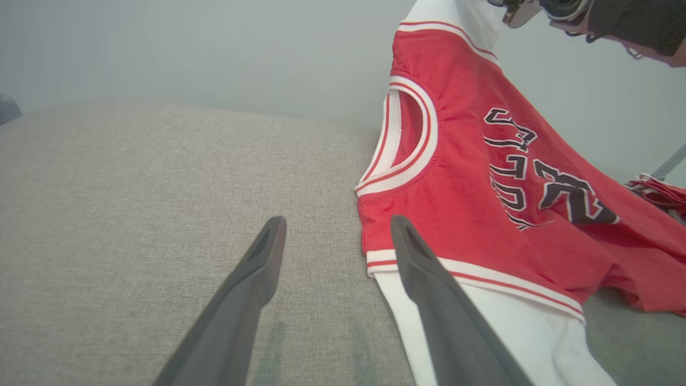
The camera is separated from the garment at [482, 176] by 23 centimetres.
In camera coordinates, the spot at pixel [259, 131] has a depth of 33 centimetres.
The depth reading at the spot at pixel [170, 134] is 29 centimetres.
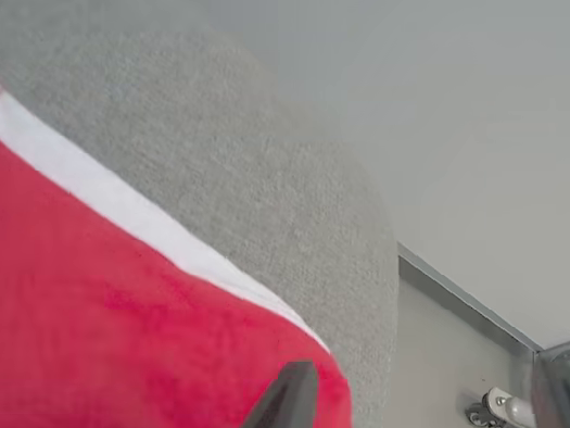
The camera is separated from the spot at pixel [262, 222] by 24 centimetres.
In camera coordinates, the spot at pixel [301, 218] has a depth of 26 centimetres.
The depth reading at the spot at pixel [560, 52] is 47 centimetres.
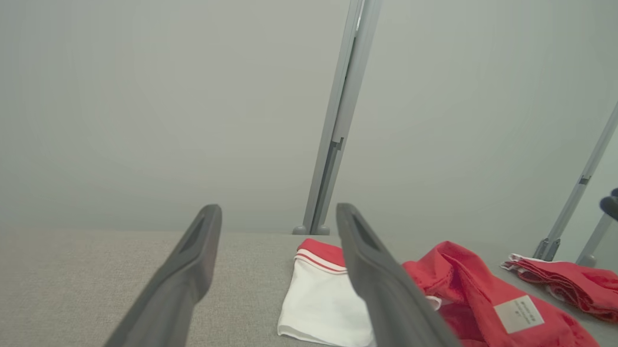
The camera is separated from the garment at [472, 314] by 29 centimetres.
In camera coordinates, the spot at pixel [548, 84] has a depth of 88 centimetres.
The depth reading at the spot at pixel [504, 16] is 77 centimetres.
